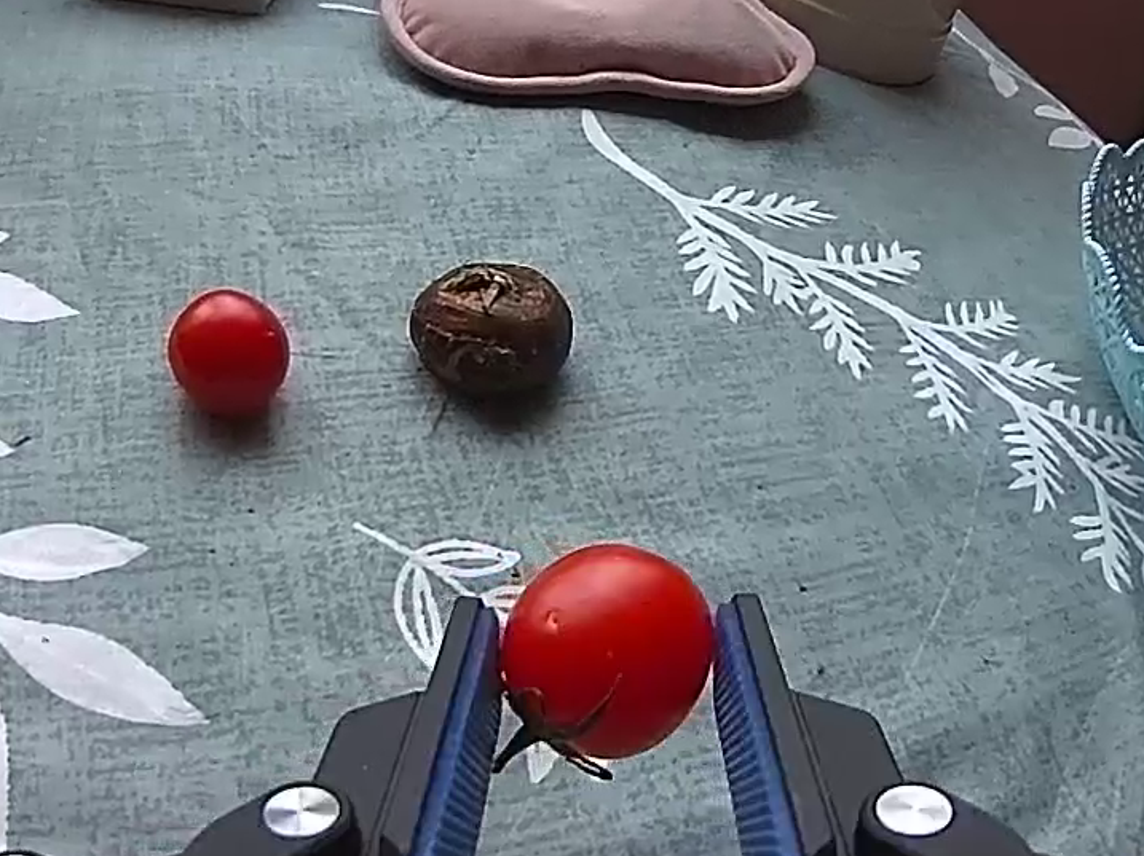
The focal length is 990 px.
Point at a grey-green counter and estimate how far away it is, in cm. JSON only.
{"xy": [139, 217], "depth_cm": 26.4}
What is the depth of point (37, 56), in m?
0.31
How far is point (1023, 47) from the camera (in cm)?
83.0
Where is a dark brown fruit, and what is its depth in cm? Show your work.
Position in the image: (490, 332)
Edge pixels: (409, 337), (573, 337)
Size in pixels = 573 - 409 = 164 px
Actual size ≈ 4.1 cm
Distance from the camera = focal length × actual size / size in pixels = 990 × 4.1 / 164 = 24.7 cm
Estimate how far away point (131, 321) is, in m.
0.24
